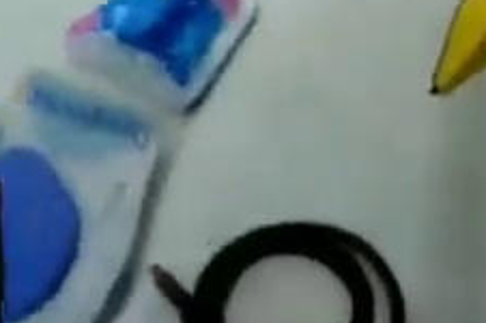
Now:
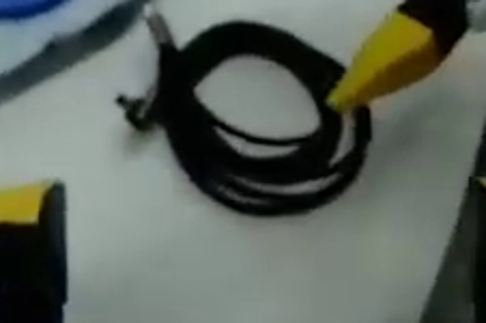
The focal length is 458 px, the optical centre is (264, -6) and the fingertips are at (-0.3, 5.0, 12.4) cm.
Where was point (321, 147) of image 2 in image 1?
out of view
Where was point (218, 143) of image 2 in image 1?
out of view
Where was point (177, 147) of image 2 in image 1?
out of view
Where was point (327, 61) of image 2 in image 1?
[339, 234]
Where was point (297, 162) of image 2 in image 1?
out of view
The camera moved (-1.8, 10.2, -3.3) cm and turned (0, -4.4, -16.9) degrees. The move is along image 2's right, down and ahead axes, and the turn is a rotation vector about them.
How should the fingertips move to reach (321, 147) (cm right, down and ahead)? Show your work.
Match in image 1: out of view, so can't triangulate
Estimated depth ≈ 20.7 cm
Right of the camera ≈ 2.7 cm
Down from the camera ≈ 7.2 cm
Offset = (right, down, depth) - fingertips = (2.7, 7.2, 20.7) - (-0.3, 5.0, 12.4) = (3.0, 2.2, 8.3) cm
Is that point where the fingertips would close? no
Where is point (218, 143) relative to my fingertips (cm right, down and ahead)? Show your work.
Match in image 1: out of view, so can't triangulate
Estimated depth ≈ 18.5 cm
Right of the camera ≈ -1.9 cm
Down from the camera ≈ 6.3 cm
Offset = (right, down, depth) - fingertips = (-1.9, 6.3, 18.5) - (-0.3, 5.0, 12.4) = (-1.6, 1.3, 6.1) cm
Is that point where the fingertips would close? no
